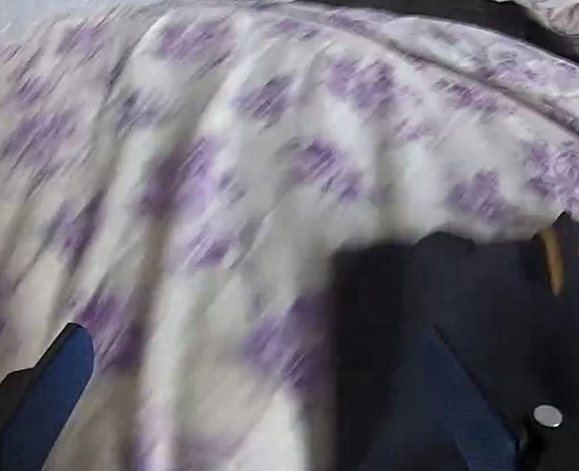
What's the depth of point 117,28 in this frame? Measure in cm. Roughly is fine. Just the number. 36
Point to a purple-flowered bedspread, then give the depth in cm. 58,178, 24 centimetres
